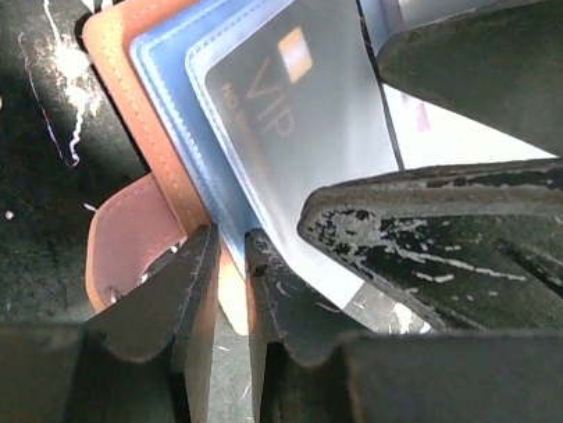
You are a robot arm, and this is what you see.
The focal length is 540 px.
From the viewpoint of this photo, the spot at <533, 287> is 9.0 centimeters away.
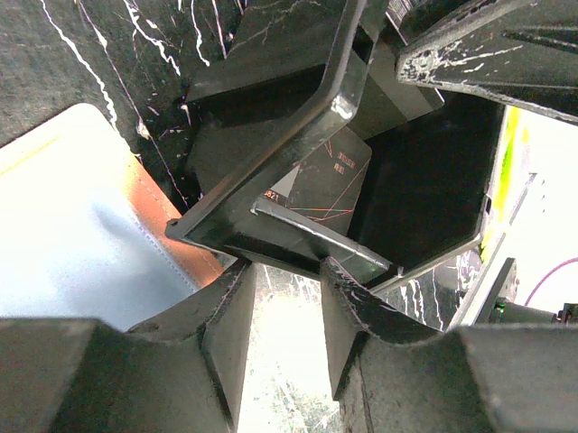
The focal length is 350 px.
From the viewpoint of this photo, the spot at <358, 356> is 7.2 centimeters away.
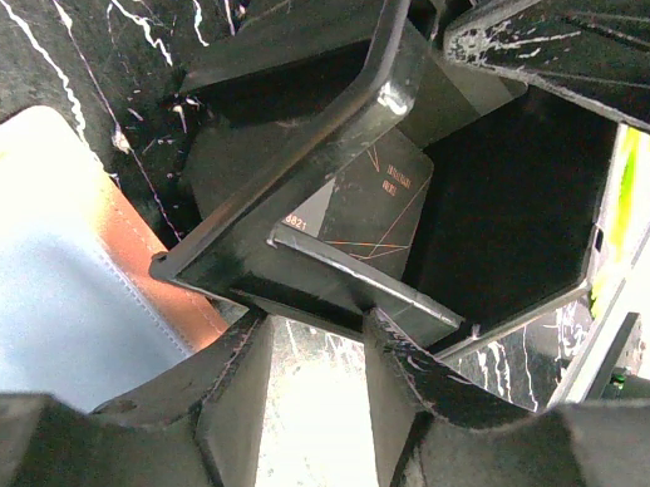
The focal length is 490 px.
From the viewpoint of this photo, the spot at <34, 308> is 11.6 centimeters away.
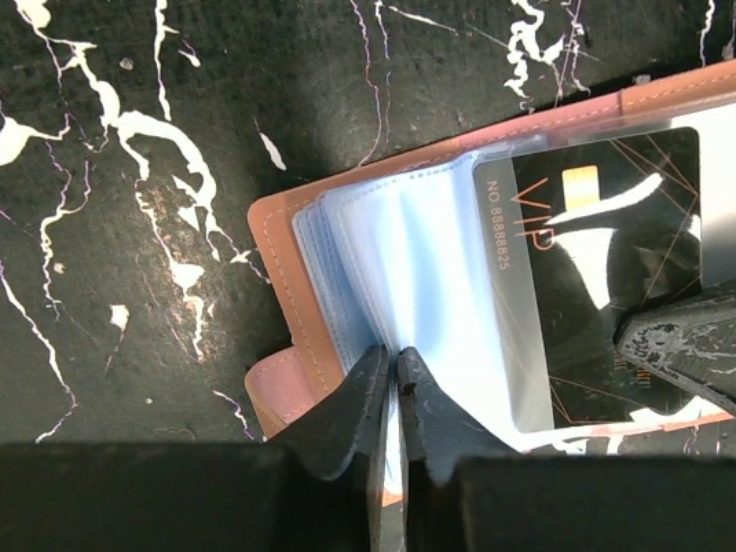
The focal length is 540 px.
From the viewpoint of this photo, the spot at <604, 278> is 14.0 centimeters away.
